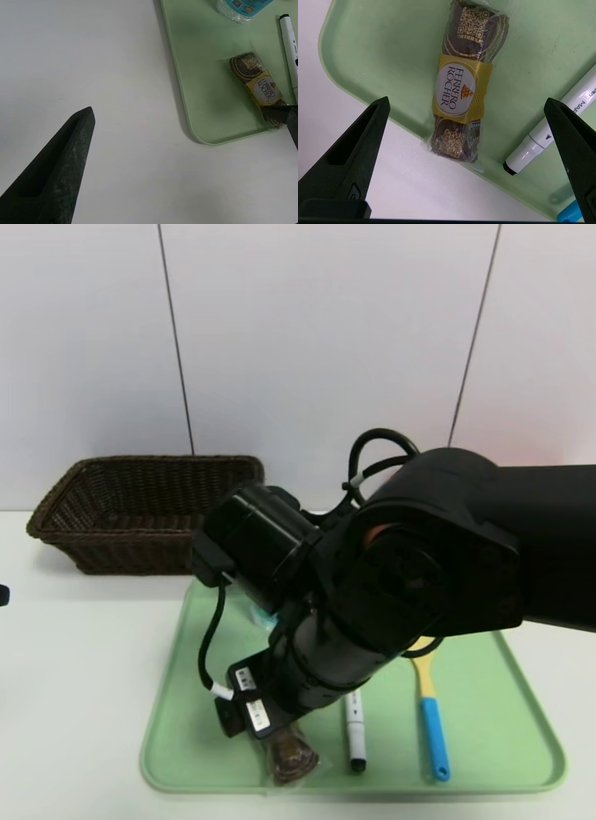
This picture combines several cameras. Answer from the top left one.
<question>Check which of the point at (212, 19) and the point at (130, 176) is farther from the camera.</question>
<answer>point at (212, 19)</answer>
<question>What is the distance between the camera and the point at (237, 29)? Report lengths in mm.</question>
<answer>381</answer>
<question>What's the z-distance of the point at (232, 62) from the camera? Report lengths in mm.</question>
<answer>350</answer>
